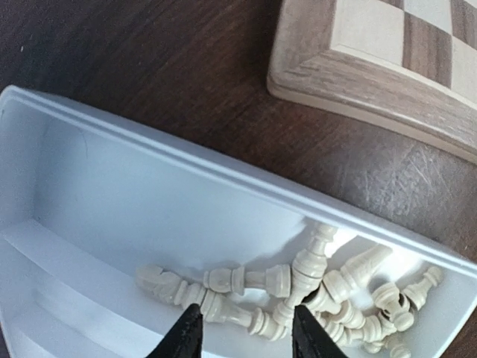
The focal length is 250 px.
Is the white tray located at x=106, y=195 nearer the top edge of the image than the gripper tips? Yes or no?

yes

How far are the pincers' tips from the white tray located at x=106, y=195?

roughly 9.5 cm

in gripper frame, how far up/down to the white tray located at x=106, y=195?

up: 3.1 cm

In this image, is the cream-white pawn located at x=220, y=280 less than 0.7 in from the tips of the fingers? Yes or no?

no

